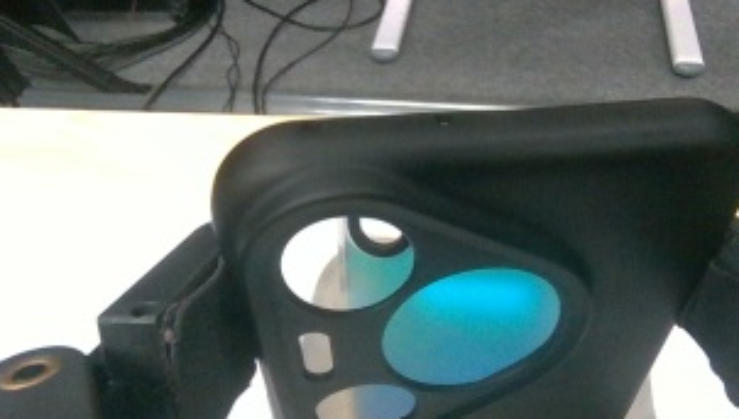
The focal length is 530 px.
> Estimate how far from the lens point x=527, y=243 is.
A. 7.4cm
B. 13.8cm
A
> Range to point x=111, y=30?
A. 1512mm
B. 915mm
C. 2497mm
A
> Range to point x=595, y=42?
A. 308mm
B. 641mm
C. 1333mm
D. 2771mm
C
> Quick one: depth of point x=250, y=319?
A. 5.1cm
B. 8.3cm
B
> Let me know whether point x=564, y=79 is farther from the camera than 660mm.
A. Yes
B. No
A
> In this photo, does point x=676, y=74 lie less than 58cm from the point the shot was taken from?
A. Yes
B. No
B
